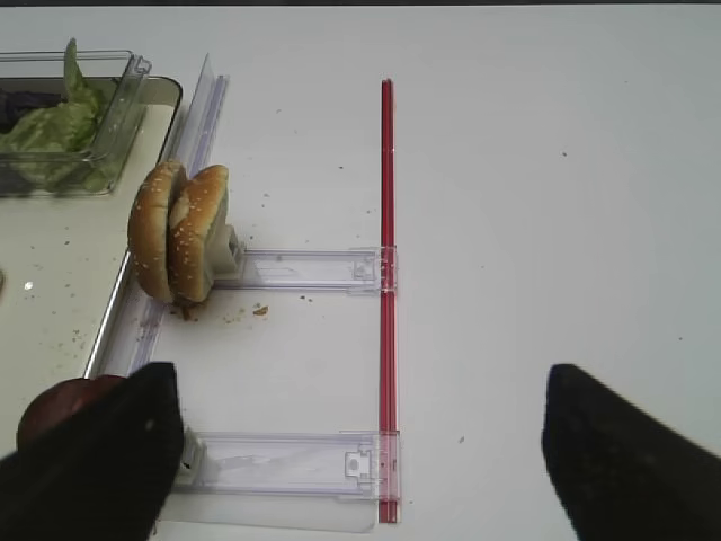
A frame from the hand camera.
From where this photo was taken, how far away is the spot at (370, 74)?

0.554 m.

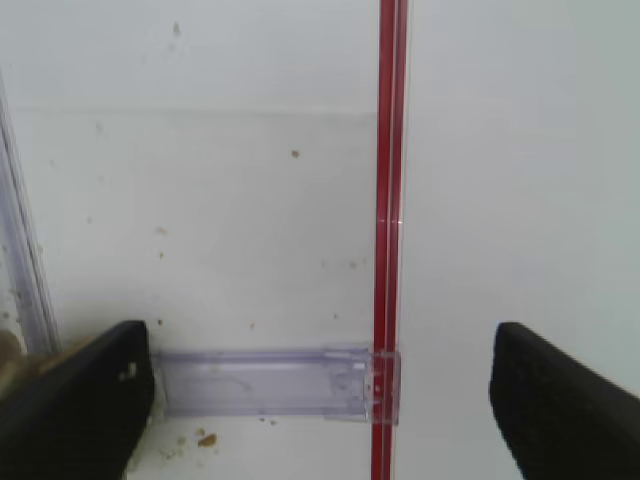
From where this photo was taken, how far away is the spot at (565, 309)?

0.230 m.

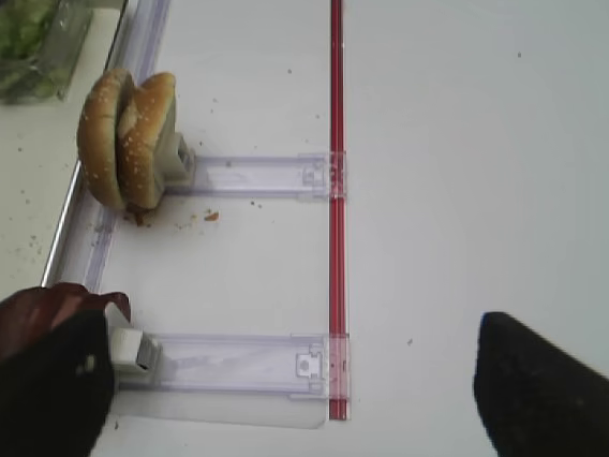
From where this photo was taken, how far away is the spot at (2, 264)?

0.358 m.

